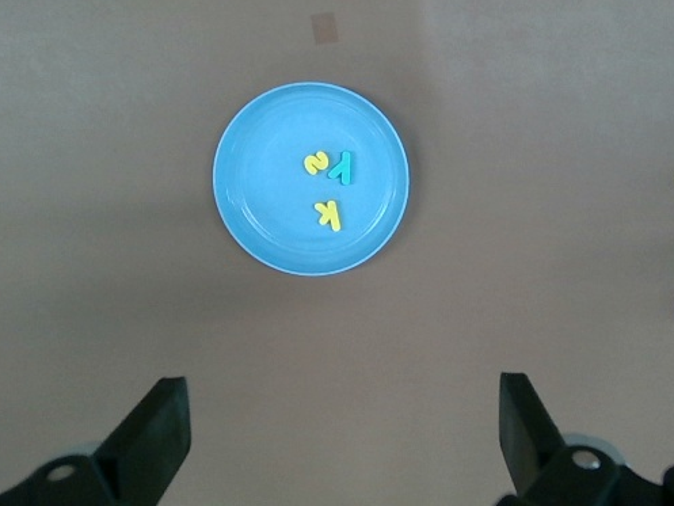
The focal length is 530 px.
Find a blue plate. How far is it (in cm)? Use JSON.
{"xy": [265, 190], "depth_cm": 55.1}
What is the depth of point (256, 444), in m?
0.600
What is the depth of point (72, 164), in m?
0.550
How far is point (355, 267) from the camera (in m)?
0.571
